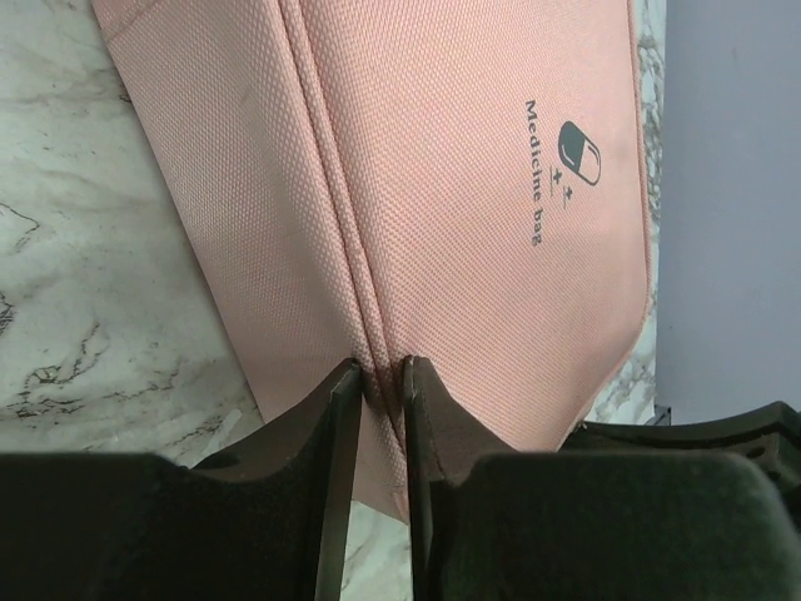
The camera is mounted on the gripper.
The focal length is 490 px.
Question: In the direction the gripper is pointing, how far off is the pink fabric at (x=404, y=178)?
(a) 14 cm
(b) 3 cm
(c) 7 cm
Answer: b

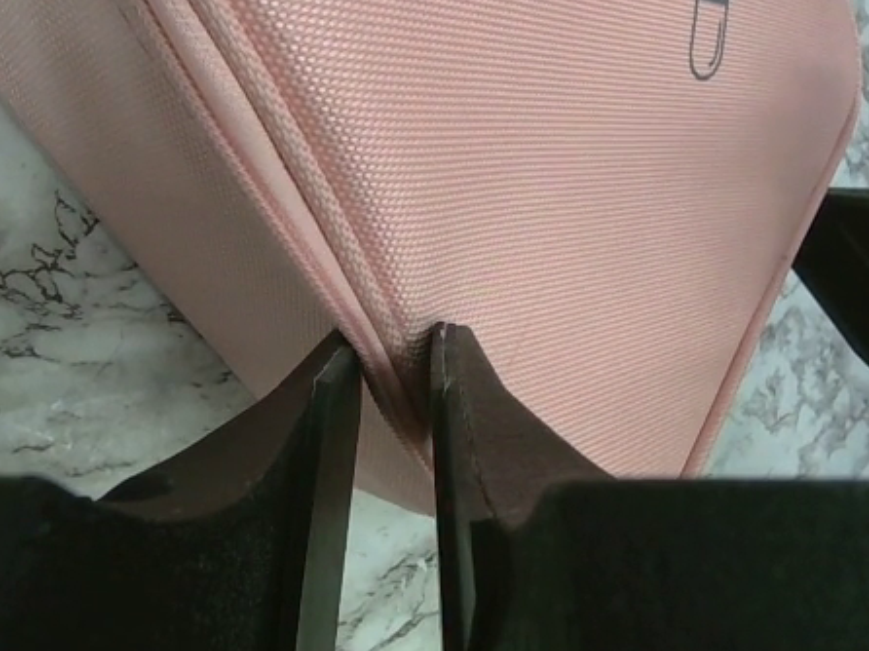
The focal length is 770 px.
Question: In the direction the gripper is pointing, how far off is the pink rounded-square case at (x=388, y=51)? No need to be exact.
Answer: 2 cm

